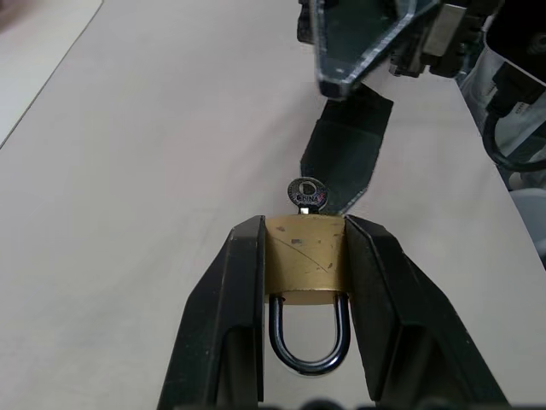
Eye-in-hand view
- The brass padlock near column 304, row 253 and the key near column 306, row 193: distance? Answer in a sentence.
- The segment joining the brass padlock near column 304, row 253 and the key near column 306, row 193 has a length of 2.3 centimeters.
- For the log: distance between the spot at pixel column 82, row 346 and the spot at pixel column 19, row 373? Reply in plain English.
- Straight-line distance, the spot at pixel column 82, row 346 to the spot at pixel column 19, row 373: 2.8 centimeters.
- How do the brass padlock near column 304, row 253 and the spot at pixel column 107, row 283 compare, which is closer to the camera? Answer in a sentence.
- Looking at the brass padlock near column 304, row 253 and the spot at pixel column 107, row 283, the camera sits closer to the brass padlock near column 304, row 253.
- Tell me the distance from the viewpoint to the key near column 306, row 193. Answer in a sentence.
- Seen from the camera, the key near column 306, row 193 lies at a depth of 10.5 centimeters.
